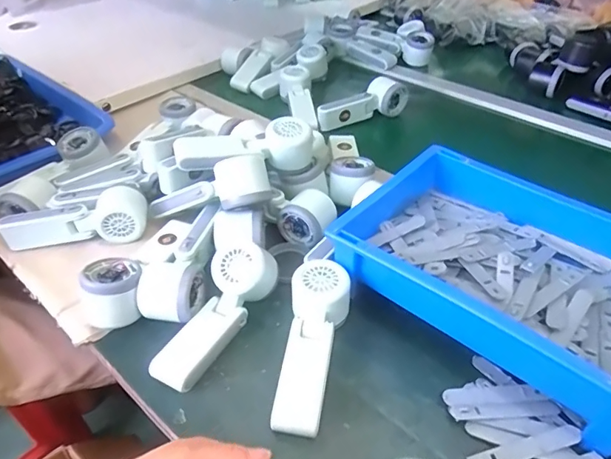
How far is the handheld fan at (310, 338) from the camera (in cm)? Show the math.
Opposite edges: (327, 259), (300, 436)
Actual size ≈ 16.8 cm
Apparent size = sqrt((327 - 300)^2 + (436 - 259)^2) = 179 px
Focal length ≈ 470 px
Distance = focal length * actual size / apparent size = 470 * 16.8 / 179 = 44.1 cm
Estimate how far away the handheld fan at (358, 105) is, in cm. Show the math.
Opposite edges: (316, 112), (408, 92)
Actual size ≈ 16.3 cm
Apparent size = sqrt((408 - 316)^2 + (112 - 92)^2) = 94 px
Distance = focal length * actual size / apparent size = 470 * 16.3 / 94 = 81.5 cm
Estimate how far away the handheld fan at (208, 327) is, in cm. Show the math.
Opposite edges: (259, 246), (173, 389)
Actual size ≈ 16.7 cm
Apparent size = sqrt((259 - 173)^2 + (389 - 246)^2) = 167 px
Distance = focal length * actual size / apparent size = 470 * 16.7 / 167 = 47.0 cm
